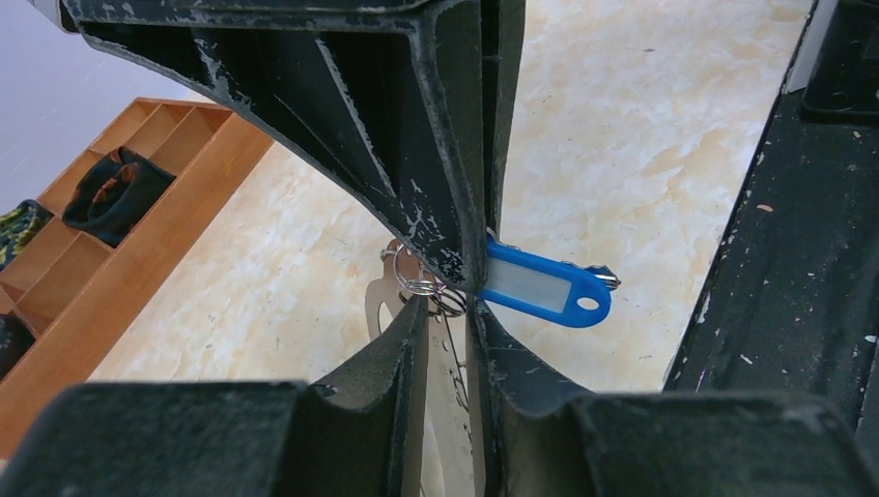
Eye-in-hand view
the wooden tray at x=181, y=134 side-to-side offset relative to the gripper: left: 28 centimeters
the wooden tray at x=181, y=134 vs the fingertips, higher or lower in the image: higher
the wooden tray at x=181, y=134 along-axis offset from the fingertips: 31 centimeters
